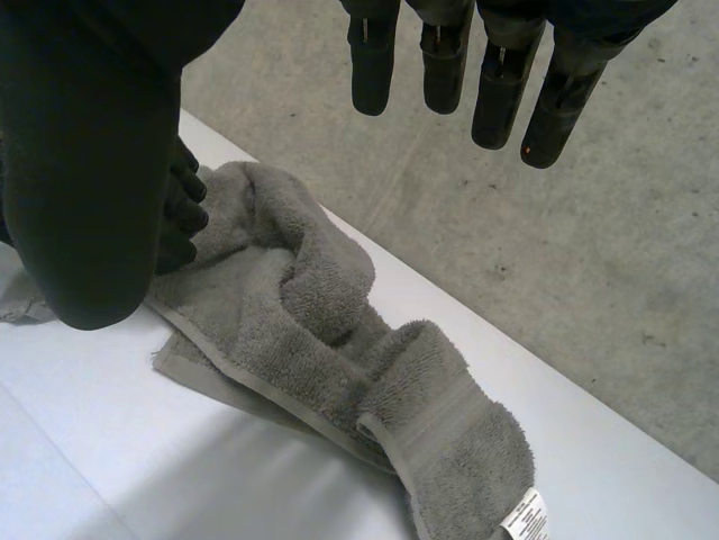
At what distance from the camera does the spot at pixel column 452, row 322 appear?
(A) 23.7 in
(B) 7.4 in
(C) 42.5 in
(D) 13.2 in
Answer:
(A)
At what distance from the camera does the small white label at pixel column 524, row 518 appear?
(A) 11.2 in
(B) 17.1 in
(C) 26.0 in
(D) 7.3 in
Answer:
(A)
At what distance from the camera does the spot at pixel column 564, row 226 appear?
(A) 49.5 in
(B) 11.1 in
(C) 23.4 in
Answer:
(C)
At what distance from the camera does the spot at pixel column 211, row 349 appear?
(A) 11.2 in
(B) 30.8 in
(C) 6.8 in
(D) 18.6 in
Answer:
(A)
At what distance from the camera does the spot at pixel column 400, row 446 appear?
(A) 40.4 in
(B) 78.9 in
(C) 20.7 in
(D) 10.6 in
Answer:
(D)
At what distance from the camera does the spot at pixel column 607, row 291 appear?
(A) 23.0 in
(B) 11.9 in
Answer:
(A)
